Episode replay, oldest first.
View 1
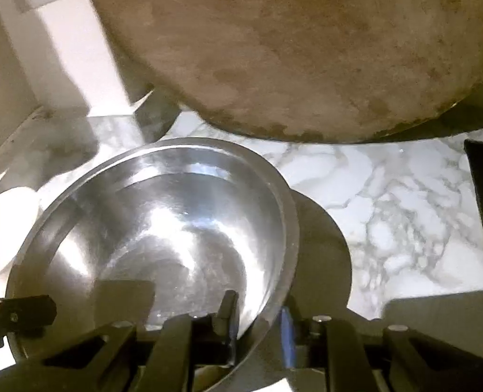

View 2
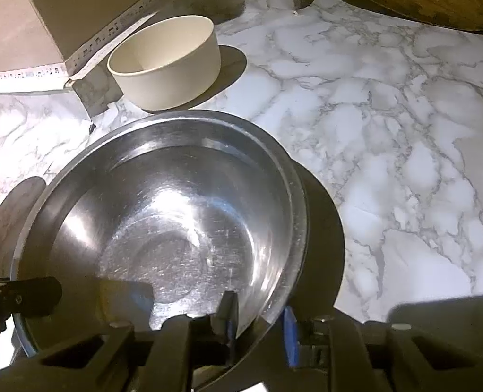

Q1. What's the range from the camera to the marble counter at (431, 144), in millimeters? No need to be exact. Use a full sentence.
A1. From the viewpoint of this photo, the marble counter at (431, 144) is 245 millimetres away.

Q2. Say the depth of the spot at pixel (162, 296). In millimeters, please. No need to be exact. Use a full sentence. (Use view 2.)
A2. From where the picture was taken, the spot at pixel (162, 296) is about 194 millimetres away.

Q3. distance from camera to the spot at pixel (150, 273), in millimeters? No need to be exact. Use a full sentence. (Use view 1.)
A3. The spot at pixel (150, 273) lies at roughly 209 millimetres from the camera.

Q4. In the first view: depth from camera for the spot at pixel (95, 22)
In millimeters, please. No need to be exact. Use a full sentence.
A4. In camera coordinates, the spot at pixel (95, 22) has a depth of 299 millimetres.

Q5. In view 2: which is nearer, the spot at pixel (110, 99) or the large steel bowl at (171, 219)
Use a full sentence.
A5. Between the spot at pixel (110, 99) and the large steel bowl at (171, 219), the lens is nearest to the large steel bowl at (171, 219).

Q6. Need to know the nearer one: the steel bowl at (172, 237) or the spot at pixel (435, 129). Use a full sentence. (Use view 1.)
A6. The nearer to the camera, of the steel bowl at (172, 237) and the spot at pixel (435, 129), is the steel bowl at (172, 237).

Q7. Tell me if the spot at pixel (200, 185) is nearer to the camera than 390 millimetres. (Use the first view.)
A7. yep

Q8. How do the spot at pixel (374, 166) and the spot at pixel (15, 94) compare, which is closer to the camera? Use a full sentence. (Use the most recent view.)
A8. In the depth comparison of the spot at pixel (374, 166) and the spot at pixel (15, 94), the closer one is the spot at pixel (374, 166).

